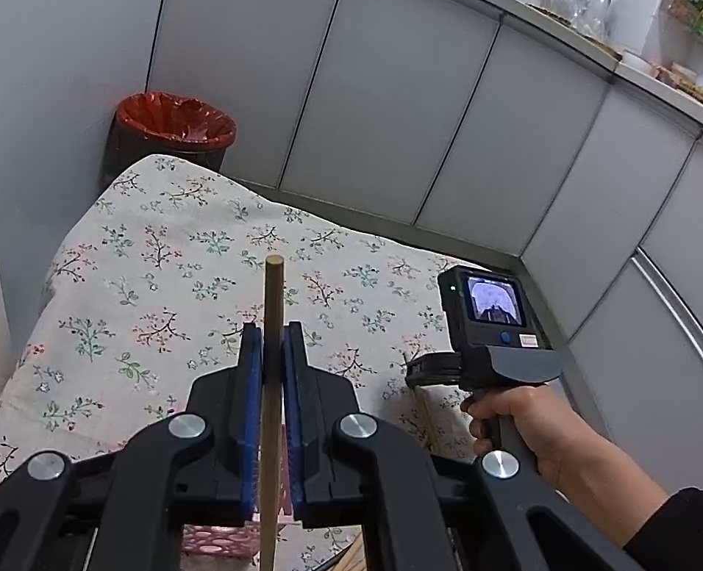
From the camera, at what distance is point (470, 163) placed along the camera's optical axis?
1.175 metres

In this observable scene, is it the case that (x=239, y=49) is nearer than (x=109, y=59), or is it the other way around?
(x=109, y=59)

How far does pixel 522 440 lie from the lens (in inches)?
12.77

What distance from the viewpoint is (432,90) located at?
1.033 m

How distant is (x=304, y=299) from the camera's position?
1.735 ft

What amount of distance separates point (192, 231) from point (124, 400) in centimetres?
24.7

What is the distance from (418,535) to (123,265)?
17.84 inches

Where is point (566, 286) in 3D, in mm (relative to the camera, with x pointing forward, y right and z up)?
(1172, 607, -20)

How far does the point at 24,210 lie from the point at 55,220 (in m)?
0.132

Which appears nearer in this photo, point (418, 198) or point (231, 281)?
point (231, 281)

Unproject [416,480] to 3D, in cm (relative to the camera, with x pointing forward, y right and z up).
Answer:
(7.1, 1.2, -3.3)

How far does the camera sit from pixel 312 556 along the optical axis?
1.017 ft

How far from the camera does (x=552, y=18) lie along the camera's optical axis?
3.267 feet

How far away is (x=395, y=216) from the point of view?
1.261m

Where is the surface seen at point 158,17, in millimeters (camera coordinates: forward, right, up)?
(837, -428, 614)

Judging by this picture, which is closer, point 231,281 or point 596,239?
point 231,281

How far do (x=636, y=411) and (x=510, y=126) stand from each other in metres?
0.782

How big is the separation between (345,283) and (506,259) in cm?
97.6

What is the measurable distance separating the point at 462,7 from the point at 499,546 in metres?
1.114

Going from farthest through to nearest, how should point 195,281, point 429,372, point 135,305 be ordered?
point 195,281 → point 135,305 → point 429,372

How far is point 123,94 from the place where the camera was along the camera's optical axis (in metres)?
0.793

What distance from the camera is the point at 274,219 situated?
24.39 inches

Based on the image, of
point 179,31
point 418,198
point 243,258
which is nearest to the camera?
point 243,258
